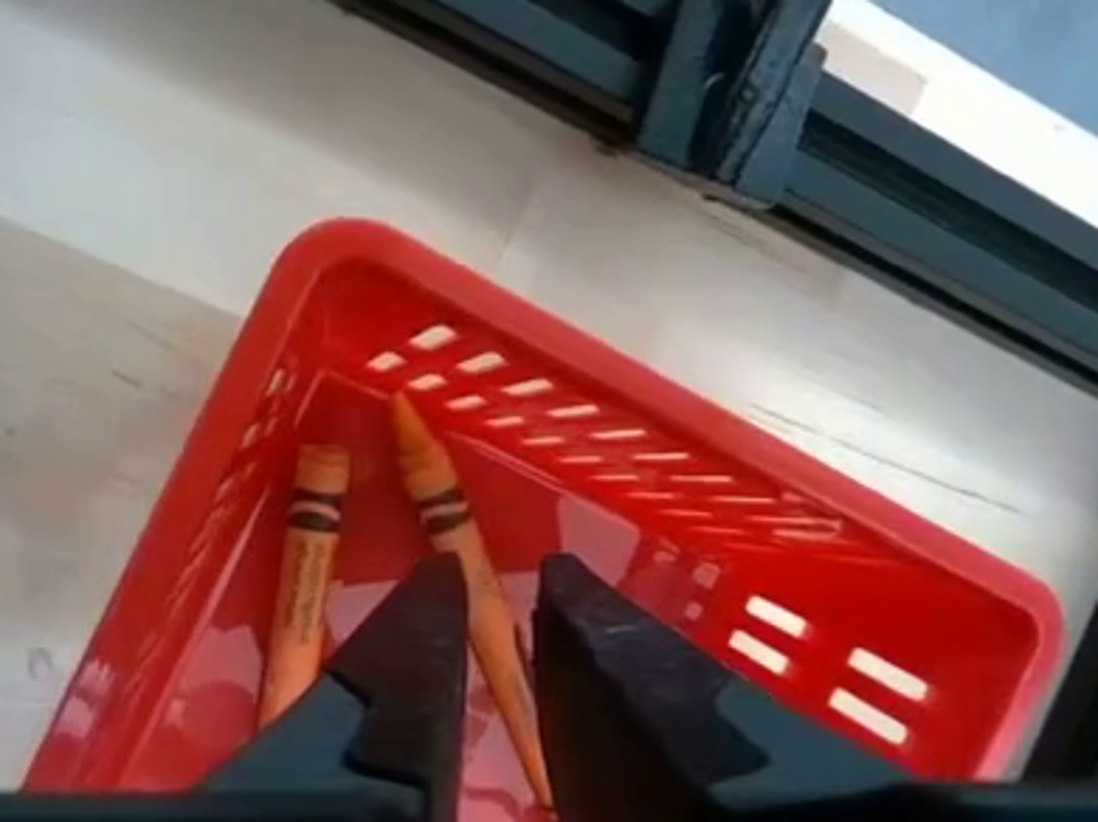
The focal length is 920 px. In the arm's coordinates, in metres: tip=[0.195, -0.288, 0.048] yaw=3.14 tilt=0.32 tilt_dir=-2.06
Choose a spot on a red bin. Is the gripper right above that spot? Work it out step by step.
Red bin: at (885, 612)
Spot straight below the gripper: (450, 543)
Gap right in the image ~ 0.065 m
Gap up in the image ~ -0.009 m
Image right, in the arm's axes = (cos(yaw), sin(yaw)) = (cos(3.14), sin(3.14)) = (-1.000, 0.002)
Image up, in the arm's axes = (-sin(yaw), cos(yaw)) = (-0.002, -1.000)
Move = gap right * image right + gap up * image up = 0.065 * (-1.000, 0.002) + (-0.009) * (-0.002, -1.000) = (-0.065, 0.009) m
Goal = tip + move = (0.195, -0.288) + (-0.065, 0.009) = (0.130, -0.279) m
Length of the move = sqrt((-0.065)**2 + 0.009**2) = 0.066 m
Lined up (within 0.02 m)? 0.066 >= 0.02, so no
